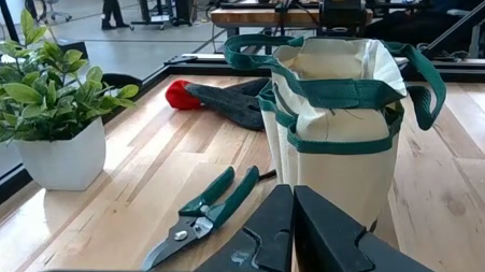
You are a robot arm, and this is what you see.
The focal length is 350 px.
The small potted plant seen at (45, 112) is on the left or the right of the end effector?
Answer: left
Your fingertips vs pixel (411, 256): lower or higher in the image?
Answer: higher
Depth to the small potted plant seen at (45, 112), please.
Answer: 31.7 centimeters
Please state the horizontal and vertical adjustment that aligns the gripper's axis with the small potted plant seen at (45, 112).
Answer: left: 20.9 centimeters and down: 2.3 centimeters
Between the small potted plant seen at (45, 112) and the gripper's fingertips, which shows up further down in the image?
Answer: the gripper's fingertips
